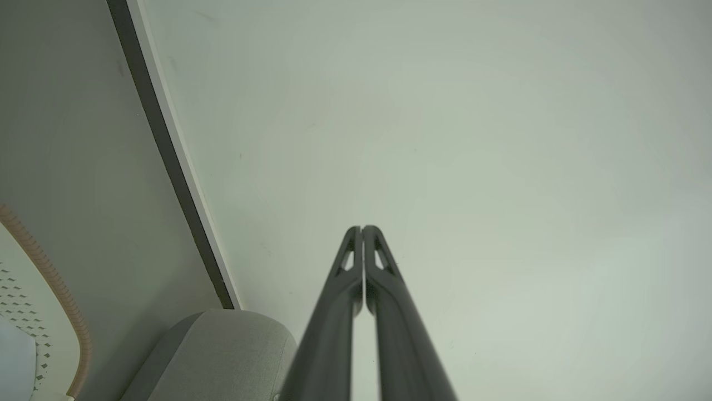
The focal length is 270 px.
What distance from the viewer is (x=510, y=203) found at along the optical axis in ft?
2.266

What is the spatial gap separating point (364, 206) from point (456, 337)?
0.666 meters

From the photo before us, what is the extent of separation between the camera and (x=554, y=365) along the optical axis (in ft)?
3.566

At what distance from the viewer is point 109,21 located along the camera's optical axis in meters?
0.493

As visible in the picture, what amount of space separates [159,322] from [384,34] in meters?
0.839

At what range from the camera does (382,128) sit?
605 millimetres

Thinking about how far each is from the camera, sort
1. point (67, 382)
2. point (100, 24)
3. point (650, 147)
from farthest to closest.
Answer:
point (650, 147)
point (100, 24)
point (67, 382)

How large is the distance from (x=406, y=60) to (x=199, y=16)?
0.406 metres

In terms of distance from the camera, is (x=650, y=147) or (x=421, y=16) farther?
(x=650, y=147)

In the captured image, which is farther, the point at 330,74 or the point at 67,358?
the point at 330,74

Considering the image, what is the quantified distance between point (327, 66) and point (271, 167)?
10.57 inches

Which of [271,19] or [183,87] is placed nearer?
[271,19]

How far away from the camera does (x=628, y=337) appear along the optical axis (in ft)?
3.185

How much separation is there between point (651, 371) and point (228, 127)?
74.38 inches

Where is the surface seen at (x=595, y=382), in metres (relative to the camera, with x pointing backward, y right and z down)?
(-1.155, 1.075, 0.769)

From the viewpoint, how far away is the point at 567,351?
102.8 centimetres

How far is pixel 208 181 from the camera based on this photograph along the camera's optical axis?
693 millimetres

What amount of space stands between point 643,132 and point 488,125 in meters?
0.348

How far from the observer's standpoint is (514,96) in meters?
0.555

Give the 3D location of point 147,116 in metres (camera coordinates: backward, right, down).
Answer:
(-0.602, -0.478, -0.219)

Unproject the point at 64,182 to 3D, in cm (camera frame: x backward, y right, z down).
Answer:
(-43.4, -49.6, -5.1)

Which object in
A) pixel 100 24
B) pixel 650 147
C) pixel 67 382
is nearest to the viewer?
pixel 67 382

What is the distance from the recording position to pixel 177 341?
59.5cm
